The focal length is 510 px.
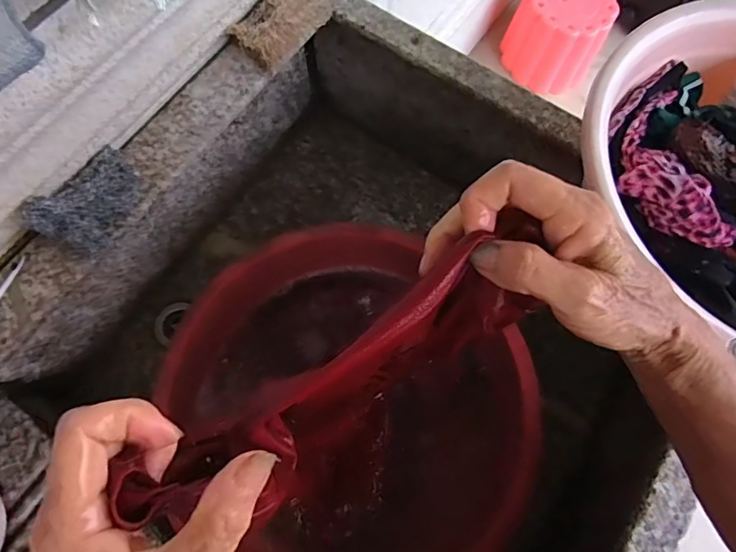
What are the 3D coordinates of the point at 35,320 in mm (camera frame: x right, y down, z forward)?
(-290, 38, 450)

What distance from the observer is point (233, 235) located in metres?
0.693

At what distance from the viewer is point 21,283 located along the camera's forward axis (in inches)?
17.93

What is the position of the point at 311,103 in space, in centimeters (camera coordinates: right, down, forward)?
(-8.3, -25.5, 73.7)

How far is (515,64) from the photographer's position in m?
1.358

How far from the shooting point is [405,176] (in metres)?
0.707

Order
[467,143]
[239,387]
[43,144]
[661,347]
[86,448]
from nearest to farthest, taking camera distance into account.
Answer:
[86,448] → [661,347] → [43,144] → [239,387] → [467,143]

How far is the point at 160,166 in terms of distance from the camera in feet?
1.604

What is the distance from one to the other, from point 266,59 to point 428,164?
282 millimetres

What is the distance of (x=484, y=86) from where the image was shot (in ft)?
1.675

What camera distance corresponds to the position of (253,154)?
689 millimetres

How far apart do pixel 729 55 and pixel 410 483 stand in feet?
1.673

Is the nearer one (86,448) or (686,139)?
(86,448)

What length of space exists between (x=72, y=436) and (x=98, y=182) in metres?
0.322

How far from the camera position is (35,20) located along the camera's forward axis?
35.4 cm

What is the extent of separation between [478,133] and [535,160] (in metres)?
0.074

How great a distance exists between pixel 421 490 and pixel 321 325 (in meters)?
0.206

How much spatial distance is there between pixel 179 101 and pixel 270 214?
218 mm

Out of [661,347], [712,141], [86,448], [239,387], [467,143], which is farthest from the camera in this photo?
[467,143]

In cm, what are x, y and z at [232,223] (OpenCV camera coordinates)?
(-18.6, -7.3, 69.8)

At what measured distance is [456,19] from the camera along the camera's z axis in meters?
1.100

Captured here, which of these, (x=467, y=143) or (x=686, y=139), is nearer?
(x=686, y=139)
